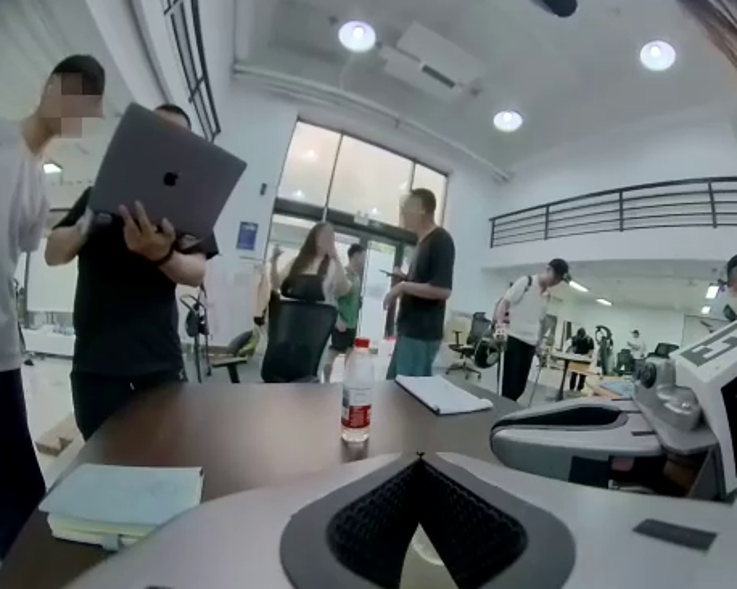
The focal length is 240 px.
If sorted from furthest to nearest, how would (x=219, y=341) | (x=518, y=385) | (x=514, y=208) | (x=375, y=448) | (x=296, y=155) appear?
(x=514, y=208) > (x=296, y=155) > (x=219, y=341) > (x=518, y=385) > (x=375, y=448)

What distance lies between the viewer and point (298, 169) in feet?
13.595

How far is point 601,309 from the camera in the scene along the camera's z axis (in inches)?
162.35

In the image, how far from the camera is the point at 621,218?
2598 mm

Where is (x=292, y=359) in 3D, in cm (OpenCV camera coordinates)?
(-46.4, 37.7, 141.9)

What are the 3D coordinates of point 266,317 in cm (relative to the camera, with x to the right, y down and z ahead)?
(-142.4, 29.7, 335.1)

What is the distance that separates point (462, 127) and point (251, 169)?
4.022 m

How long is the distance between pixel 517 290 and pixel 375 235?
10.709ft

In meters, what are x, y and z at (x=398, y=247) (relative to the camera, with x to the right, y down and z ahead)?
(0.575, -0.954, 4.840)

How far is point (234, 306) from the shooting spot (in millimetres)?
3330

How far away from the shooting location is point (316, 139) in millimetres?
4267

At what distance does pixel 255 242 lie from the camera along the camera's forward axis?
365.5 centimetres

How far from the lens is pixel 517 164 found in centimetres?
478.8

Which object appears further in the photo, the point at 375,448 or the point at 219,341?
the point at 219,341

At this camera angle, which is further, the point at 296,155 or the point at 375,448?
the point at 296,155

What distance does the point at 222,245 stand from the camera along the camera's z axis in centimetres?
344.8

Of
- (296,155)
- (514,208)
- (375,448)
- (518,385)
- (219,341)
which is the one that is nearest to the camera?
(375,448)

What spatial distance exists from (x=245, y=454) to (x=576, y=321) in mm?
6808

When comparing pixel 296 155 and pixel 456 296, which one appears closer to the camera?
pixel 296 155

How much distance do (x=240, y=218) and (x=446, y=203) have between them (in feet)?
12.852

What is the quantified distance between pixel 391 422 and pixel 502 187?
6.240m

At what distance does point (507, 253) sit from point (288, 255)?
4330 mm

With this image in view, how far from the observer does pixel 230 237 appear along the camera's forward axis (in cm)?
350.1
